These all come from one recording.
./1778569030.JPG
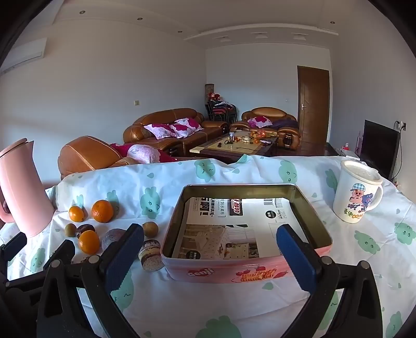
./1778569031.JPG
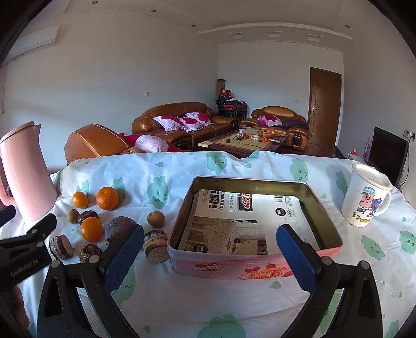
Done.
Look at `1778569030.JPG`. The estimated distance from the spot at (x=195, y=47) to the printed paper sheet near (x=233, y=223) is 4.85 meters.
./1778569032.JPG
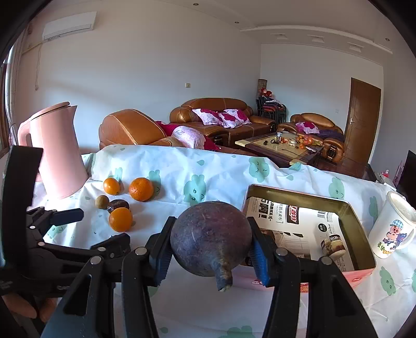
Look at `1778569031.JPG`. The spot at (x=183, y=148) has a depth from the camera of 2.20 meters.
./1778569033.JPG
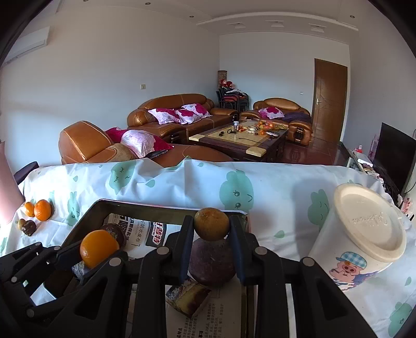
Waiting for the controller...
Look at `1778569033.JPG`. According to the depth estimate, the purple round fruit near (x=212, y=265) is 0.12 meters from the camera.
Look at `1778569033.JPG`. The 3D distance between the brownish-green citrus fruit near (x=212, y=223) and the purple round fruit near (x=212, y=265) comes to 0.04 meters.
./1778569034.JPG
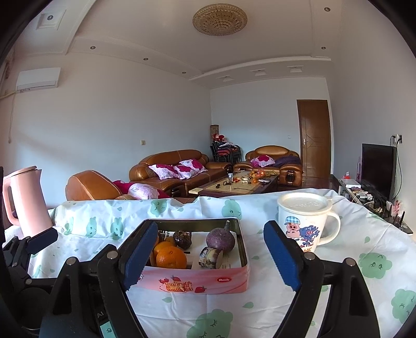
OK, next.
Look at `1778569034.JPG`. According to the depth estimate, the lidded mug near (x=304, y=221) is 0.20 meters from the camera.
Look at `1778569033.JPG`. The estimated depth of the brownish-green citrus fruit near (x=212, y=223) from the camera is 0.11 meters.
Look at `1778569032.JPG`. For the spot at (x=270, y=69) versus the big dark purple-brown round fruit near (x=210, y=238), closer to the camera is the big dark purple-brown round fruit near (x=210, y=238).
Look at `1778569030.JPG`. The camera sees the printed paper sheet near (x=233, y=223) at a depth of 0.25 meters.
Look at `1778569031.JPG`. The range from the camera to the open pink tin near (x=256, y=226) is 0.23 meters.
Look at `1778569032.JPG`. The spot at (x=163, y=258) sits 0.07 meters from the camera.
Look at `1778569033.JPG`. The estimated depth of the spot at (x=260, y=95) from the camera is 3.63 meters.
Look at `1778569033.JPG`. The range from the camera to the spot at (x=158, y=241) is 0.18 meters.
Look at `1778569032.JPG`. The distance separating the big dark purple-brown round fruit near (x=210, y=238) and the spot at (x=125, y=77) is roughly 2.55 meters.
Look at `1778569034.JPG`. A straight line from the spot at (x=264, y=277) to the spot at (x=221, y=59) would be 4.00 meters long.
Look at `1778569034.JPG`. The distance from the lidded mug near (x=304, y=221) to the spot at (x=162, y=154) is 3.07 meters.
